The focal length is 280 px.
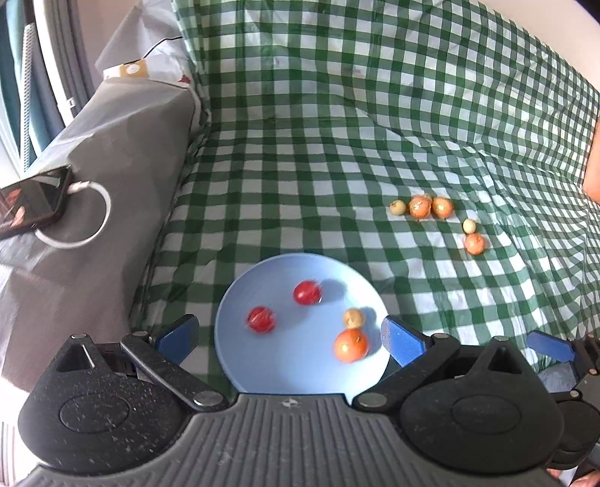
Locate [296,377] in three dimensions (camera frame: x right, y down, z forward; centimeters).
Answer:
(0.5, 13.7, 27.7)

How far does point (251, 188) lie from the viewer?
450mm

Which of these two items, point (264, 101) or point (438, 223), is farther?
point (264, 101)

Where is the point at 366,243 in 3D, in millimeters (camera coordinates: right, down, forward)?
(111, -9, 406)

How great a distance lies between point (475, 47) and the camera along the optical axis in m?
0.443

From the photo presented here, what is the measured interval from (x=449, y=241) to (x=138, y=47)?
766 mm

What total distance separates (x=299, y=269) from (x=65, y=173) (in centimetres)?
29.6

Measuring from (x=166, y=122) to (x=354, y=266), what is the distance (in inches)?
13.73

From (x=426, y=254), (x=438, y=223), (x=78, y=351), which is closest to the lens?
(x=78, y=351)

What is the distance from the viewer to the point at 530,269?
374 mm

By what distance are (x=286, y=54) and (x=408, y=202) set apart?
1.281 ft

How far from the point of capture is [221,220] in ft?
1.331

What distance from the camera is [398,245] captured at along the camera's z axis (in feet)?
1.342

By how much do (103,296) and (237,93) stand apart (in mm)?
501

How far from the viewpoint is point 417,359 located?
0.078 meters

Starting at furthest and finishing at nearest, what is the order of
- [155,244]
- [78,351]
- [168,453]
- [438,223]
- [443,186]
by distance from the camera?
[443,186] > [438,223] > [155,244] > [78,351] > [168,453]

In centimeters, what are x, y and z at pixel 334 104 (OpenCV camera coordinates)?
(9.3, -31.9, 55.0)

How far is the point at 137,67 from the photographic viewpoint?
1.386 feet

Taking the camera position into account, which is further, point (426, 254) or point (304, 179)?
point (304, 179)

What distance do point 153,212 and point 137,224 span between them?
4.2cm

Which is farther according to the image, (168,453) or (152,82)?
(152,82)

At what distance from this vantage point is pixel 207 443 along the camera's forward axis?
0.044 m

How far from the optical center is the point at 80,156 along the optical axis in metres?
0.236
